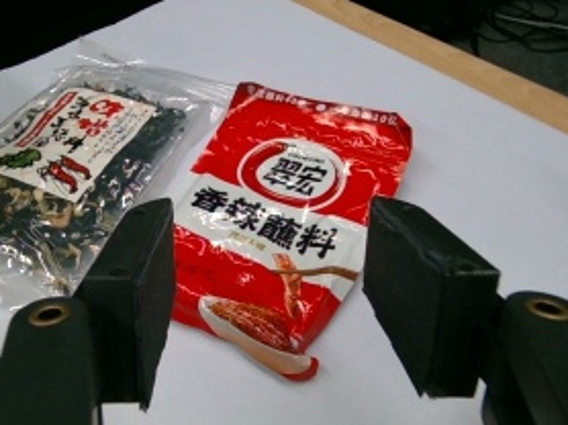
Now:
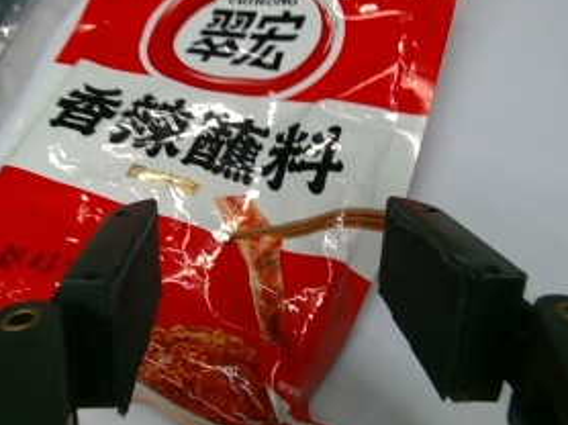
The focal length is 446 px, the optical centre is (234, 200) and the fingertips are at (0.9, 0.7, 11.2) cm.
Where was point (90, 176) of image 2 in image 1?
[211, 234]
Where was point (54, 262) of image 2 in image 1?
[195, 269]
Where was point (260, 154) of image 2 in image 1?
[296, 236]
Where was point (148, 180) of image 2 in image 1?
[240, 240]
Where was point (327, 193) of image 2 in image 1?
[326, 259]
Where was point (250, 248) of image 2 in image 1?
[287, 277]
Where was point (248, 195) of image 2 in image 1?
[288, 254]
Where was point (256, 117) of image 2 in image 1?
[296, 217]
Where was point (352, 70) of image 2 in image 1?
[347, 201]
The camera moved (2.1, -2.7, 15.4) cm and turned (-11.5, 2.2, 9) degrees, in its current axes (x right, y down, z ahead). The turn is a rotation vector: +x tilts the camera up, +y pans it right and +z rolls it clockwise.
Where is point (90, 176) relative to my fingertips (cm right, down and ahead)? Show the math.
Same point in image 1: (211, 234)
Lens distortion: small
Corrected for the turn = (211, 234) rotated by (11.5, -2.2, -9) degrees = (192, 149)
Disparity in x = 192 - 90 = 102 px
Pixels from centre = 192 - 234 = -42 px
Depth = (focal length * move right - pixels from centre * move ahead) / disparity = (446 * 2.1 - (-42) * 15.4) / 102 = (936.6 - (-646.8)) / 102 = 1583.4 / 102 = 15.5 cm
Right of the camera = (x - centre x) * depth / focal length = (90 - 234) * 15.5 / 446 = -5.0 cm
Down from the camera = (y - centre y) * depth / focal length = (176 - 200) * 15.5 / 446 = -0.8 cm
Offset = (right, down, depth) - fingertips = (-5.0, -0.8, 15.5) - (0.9, 0.7, 11.2) = (-5.9, -1.5, 4.3) cm
Between the fingers? no
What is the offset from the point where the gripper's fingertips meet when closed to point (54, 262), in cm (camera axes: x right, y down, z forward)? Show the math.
Same point in image 1: (195, 269)
Lens distortion: small
Corrected for the turn = (195, 269) rotated by (11.5, -2.2, -9) degrees = (182, 186)
Disparity in x = 182 - 54 = 128 px
Pixels from centre = 182 - 234 = -52 px
Depth = (focal length * move right - pixels from centre * move ahead) / disparity = (446 * 2.1 - (-52) * 15.4) / 128 = (936.6 - (-800.8)) / 128 = 1737.4 / 128 = 13.6 cm
Right of the camera = (x - centre x) * depth / focal length = (54 - 234) * 13.6 / 446 = -5.5 cm
Down from the camera = (y - centre y) * depth / focal length = (262 - 200) * 13.6 / 446 = 1.9 cm
Offset = (right, down, depth) - fingertips = (-5.5, 1.9, 13.6) - (0.9, 0.7, 11.2) = (-6.4, 1.2, 2.4) cm
Between the fingers? no
